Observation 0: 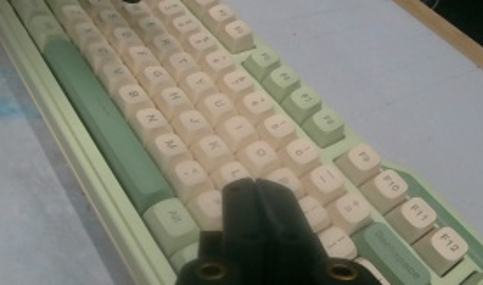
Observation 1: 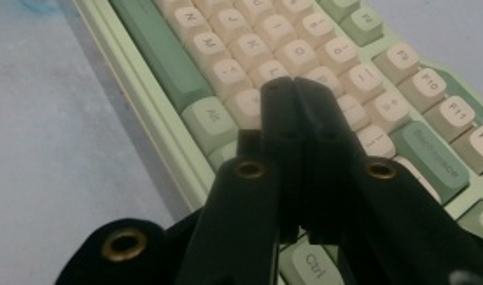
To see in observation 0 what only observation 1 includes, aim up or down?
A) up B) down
B) down
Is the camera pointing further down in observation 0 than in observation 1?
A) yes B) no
B) no
